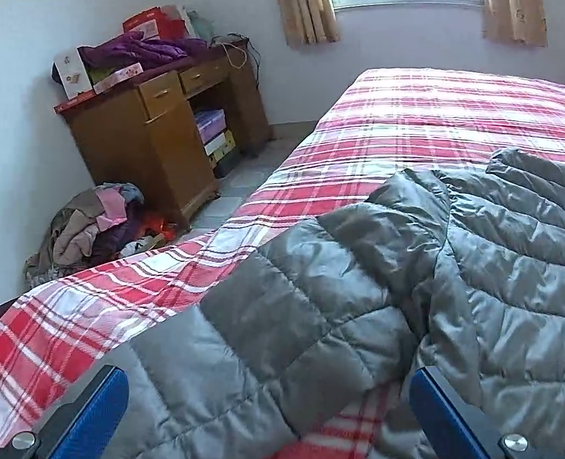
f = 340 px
Q: What's the depth of the spot at 105,313 in this frame in inches? No need to be exact.
A: 13 in
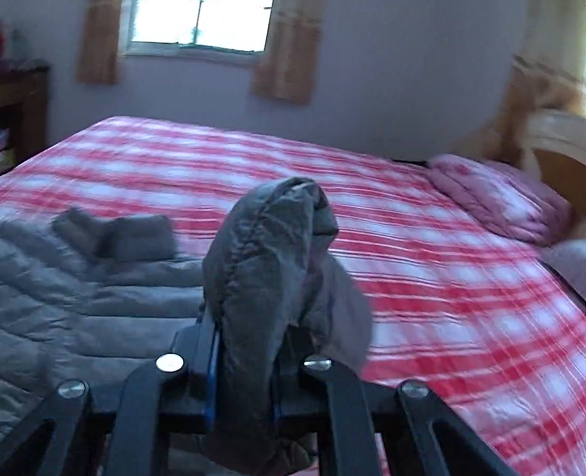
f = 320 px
Q: What's the depth of the spot at 446,363 in this frame in inches? No need to be exact.
A: 15 in
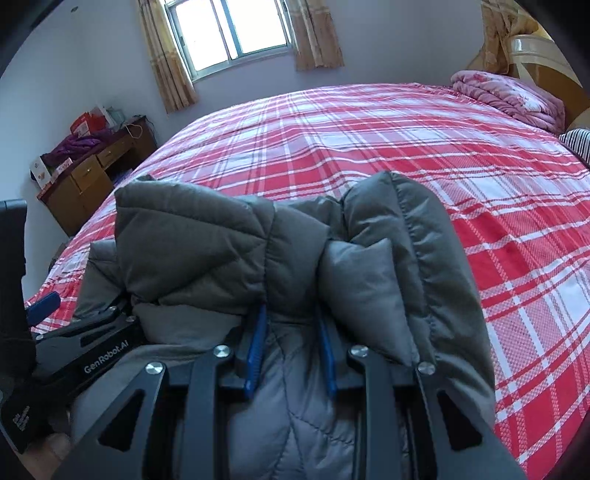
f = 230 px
Q: What's the depth of the spot at 220,117 in this frame in inches? No need to be exact.
A: 32 in
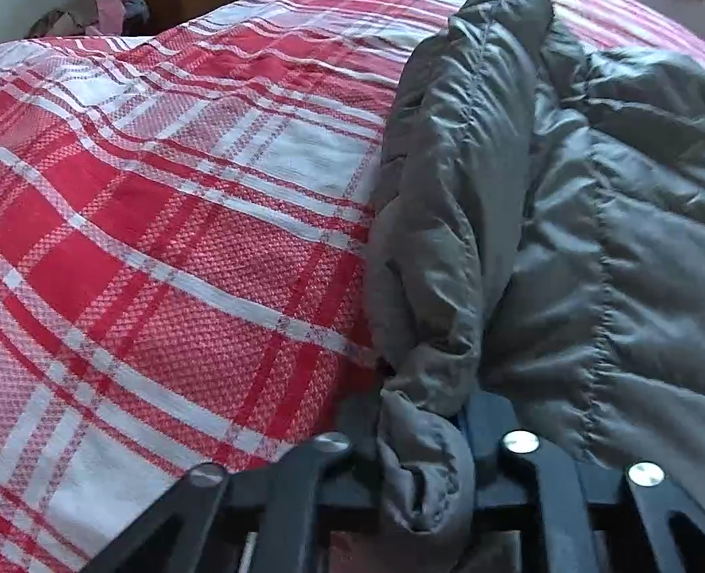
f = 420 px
Q: What's the depth of the spot at 584,403 in this frame in inches? No need to be exact.
A: 4 in
